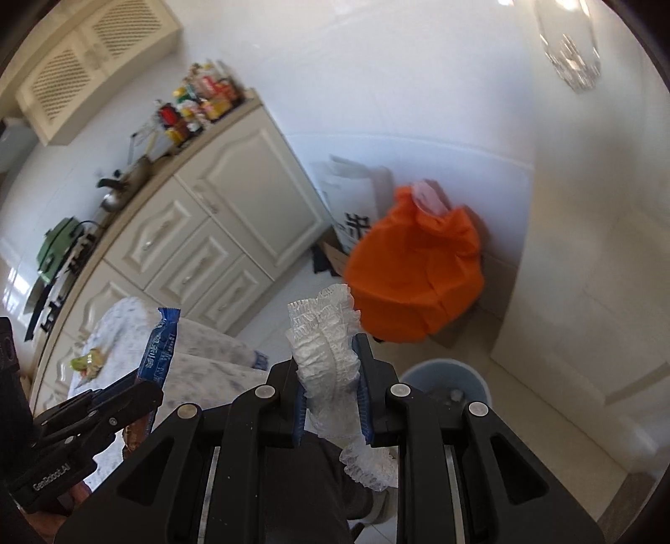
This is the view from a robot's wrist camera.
**Question:** Which is at a greater distance from the camera, the bin at (x=446, y=373) or the point at (x=519, y=287)?
A: the point at (x=519, y=287) B: the bin at (x=446, y=373)
**Answer:** B

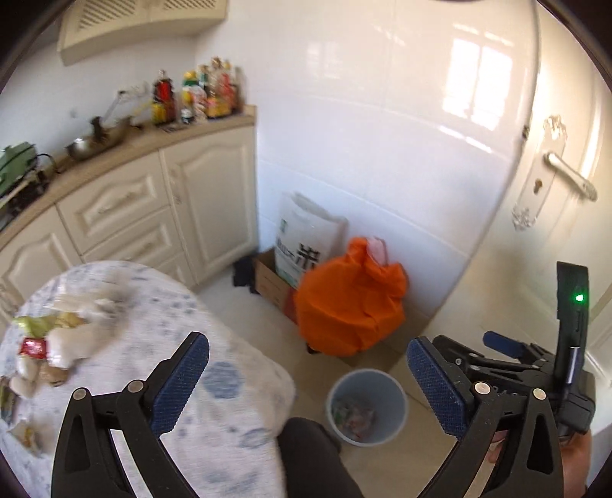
**Question:** Which is at a greater distance from the camera, the round table at (x=214, y=402) or the pale blue waste bin at (x=366, y=406)?
A: the round table B: the pale blue waste bin
**Answer:** B

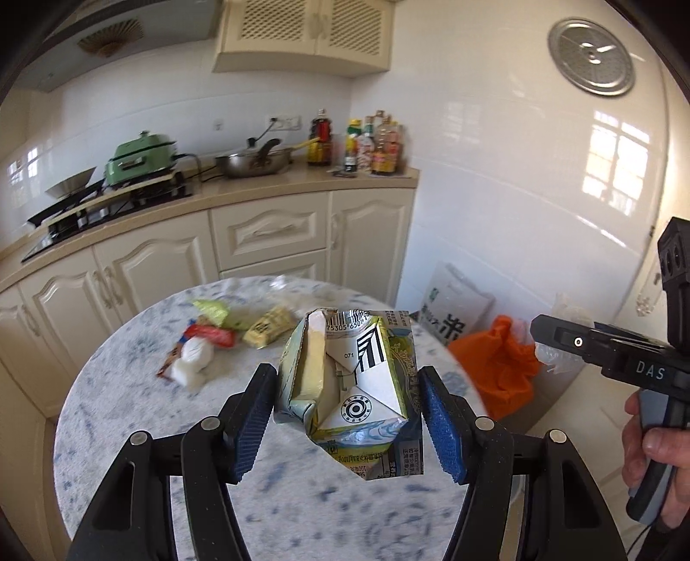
**Question:** Which is at a greater distance from the camera, the white tissue wad at (x=194, y=358) or the yellow wrapper at (x=270, y=330)?
A: the yellow wrapper B: the white tissue wad
**Answer:** A

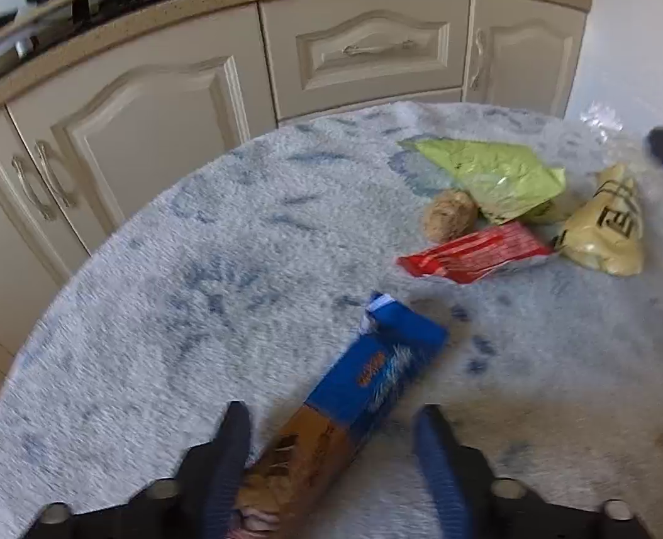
**Question:** Which is at a greater distance from the camera, the blue-and-brown snack wrapper at (x=330, y=429) or the green bag at (x=494, y=177)?
A: the green bag B: the blue-and-brown snack wrapper
**Answer:** A

